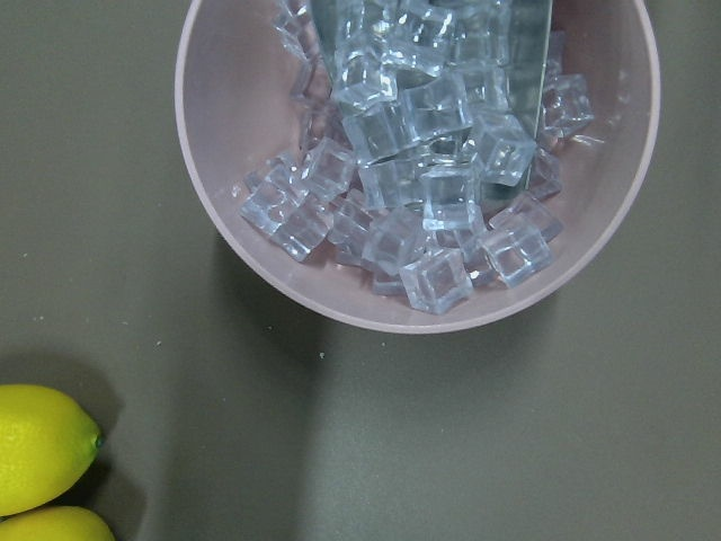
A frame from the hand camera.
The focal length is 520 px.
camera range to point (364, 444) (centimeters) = 32
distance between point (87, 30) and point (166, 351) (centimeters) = 20
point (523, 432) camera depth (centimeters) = 31
